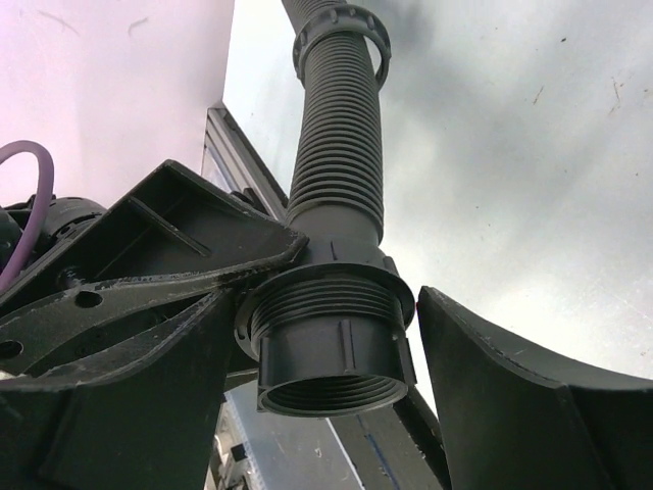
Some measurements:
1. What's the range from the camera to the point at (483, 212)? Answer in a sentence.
The point at (483, 212) lies at roughly 0.262 m from the camera.
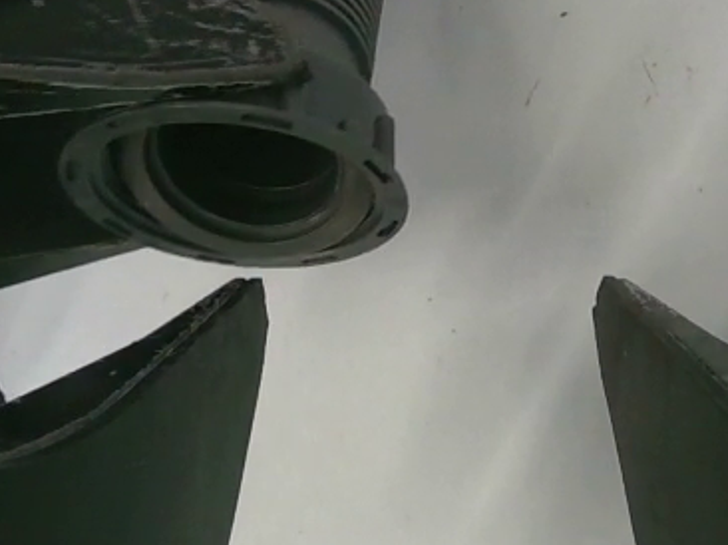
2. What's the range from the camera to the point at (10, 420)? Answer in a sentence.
The point at (10, 420) lies at roughly 0.087 m from the camera.
